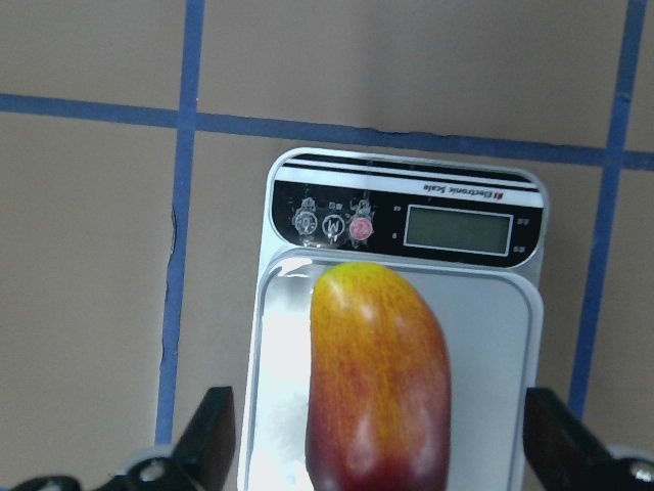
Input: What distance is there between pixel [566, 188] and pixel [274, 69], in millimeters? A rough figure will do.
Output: 177mm
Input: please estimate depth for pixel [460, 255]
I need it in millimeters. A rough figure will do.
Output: 252mm
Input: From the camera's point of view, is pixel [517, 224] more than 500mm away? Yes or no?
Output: no
